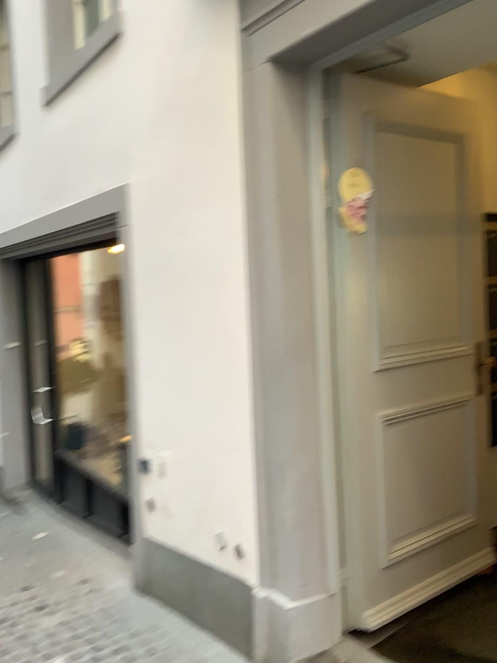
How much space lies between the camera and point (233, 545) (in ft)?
9.73

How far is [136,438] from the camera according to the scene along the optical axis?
12.5 ft

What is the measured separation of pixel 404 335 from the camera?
9.59 feet

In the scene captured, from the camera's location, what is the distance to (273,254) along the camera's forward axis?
2541 mm

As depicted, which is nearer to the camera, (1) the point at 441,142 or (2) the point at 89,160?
(1) the point at 441,142

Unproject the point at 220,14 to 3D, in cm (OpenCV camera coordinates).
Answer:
(-12, -132, 271)

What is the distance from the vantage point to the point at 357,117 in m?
2.71

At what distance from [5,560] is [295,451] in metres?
2.82

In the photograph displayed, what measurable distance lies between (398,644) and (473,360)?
4.36ft

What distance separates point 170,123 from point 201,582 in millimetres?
2194

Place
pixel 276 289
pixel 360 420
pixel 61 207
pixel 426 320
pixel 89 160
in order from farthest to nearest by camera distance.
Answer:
1. pixel 61 207
2. pixel 89 160
3. pixel 426 320
4. pixel 360 420
5. pixel 276 289

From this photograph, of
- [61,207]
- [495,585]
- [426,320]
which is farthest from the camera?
[61,207]

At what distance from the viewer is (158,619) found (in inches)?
131

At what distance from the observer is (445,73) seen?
289cm

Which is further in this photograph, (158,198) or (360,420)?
(158,198)

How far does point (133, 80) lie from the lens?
3432mm

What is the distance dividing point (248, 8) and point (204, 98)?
43 centimetres

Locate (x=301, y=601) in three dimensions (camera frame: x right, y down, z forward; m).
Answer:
(0.21, 1.06, 2.66)

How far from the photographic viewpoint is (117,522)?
4920 mm

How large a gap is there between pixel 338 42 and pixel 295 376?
1230 mm

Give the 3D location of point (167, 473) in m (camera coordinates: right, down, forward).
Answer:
(-0.42, 0.73, 3.47)

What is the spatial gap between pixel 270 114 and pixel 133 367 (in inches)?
68.5

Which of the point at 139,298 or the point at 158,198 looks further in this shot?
the point at 139,298
